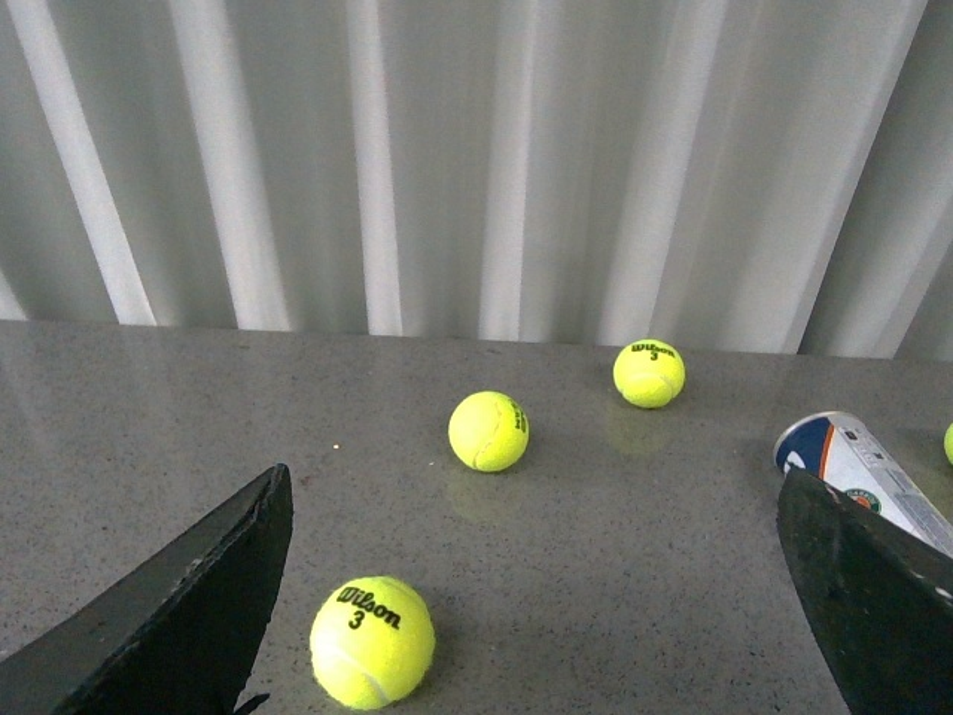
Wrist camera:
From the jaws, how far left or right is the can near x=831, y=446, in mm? Right by 251 millimeters
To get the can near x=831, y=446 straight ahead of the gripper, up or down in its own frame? Down
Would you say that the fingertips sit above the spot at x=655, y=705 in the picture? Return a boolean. True
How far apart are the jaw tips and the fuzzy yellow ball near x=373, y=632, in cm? About 24.1 centimeters
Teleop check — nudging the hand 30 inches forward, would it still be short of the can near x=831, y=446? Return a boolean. False
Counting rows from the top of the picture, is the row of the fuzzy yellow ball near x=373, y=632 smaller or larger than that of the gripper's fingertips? Larger
